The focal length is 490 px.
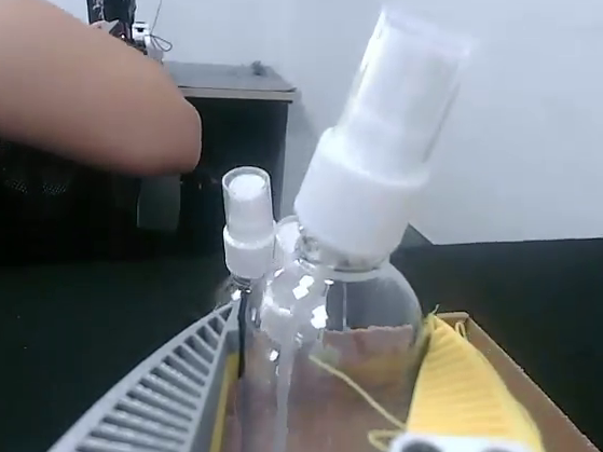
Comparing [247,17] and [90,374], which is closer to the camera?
[90,374]

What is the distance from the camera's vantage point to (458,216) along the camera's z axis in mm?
1089

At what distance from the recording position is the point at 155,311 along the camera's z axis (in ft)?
1.22

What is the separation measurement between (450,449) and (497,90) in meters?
0.98

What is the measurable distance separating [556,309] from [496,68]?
652 millimetres

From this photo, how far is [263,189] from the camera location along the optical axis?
0.570 feet

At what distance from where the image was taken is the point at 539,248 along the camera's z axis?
0.55 meters

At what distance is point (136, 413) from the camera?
0.283 feet

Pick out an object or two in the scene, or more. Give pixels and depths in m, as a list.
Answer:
- plain white wall (532, 98): 0.870 m
- capped bottle (338, 304): 0.100 m
- dark cabinet (242, 131): 1.574 m

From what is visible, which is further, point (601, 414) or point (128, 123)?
point (128, 123)

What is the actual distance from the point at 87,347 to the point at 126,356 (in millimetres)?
28

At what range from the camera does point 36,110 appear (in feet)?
1.13

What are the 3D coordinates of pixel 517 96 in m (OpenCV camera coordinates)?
(0.397, -0.238, 0.901)

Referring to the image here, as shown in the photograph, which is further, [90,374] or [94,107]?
[94,107]

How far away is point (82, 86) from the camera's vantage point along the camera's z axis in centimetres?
35.2

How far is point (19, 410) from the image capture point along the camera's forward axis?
27.5 cm

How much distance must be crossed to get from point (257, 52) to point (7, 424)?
5.516ft

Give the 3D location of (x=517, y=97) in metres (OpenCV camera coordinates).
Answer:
(0.397, -0.236, 0.902)
